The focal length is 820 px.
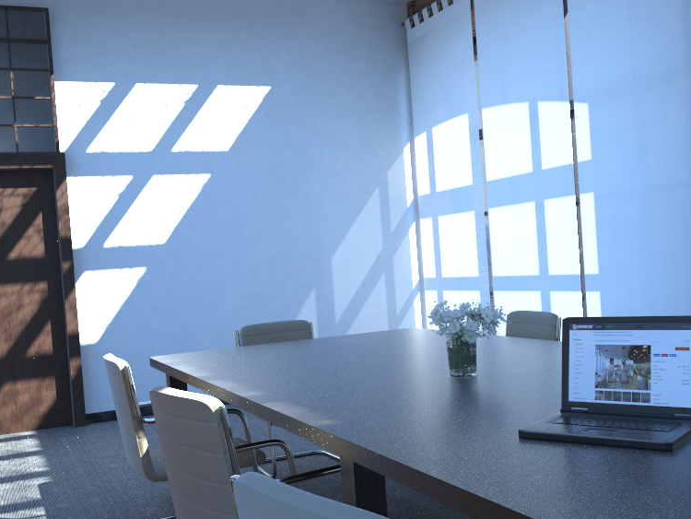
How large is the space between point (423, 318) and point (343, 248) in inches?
47.1

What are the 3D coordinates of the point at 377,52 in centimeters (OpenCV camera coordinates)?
(33, -218, 865)

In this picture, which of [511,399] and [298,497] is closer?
[298,497]

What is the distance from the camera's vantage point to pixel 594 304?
6.26 metres

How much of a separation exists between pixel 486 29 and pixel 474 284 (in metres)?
2.33

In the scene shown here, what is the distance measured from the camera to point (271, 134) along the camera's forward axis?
8.14m

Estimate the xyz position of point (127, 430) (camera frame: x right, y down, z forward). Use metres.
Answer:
(-1.01, 0.80, 3.78)

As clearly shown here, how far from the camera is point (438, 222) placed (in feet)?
27.3

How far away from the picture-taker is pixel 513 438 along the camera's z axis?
2090 millimetres

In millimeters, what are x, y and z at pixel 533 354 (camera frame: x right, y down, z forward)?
(864, 435, 3726)

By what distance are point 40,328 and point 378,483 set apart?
5605 millimetres

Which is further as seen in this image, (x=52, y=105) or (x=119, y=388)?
(x=52, y=105)

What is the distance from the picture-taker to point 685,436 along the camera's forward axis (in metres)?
1.93

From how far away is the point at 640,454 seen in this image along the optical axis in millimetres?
1844

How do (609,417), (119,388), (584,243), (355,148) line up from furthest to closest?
(355,148), (584,243), (119,388), (609,417)

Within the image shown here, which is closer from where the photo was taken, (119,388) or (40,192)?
(119,388)

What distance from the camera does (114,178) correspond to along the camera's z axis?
7510 millimetres

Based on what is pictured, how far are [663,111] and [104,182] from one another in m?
4.77

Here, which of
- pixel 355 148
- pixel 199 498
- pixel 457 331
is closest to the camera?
pixel 199 498

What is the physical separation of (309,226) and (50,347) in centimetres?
271

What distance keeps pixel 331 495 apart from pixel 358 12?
5.61 meters

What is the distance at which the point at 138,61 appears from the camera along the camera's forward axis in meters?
7.64

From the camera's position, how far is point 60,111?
7.34 m
